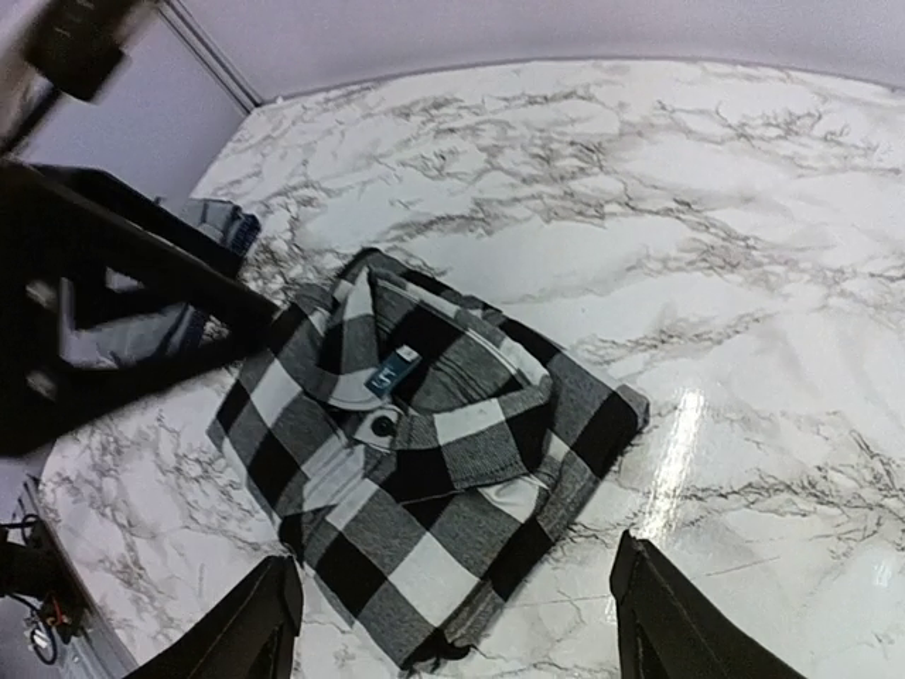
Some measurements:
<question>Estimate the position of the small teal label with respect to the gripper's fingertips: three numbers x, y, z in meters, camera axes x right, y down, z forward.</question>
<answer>[-0.023, -0.037, 0.196]</answer>
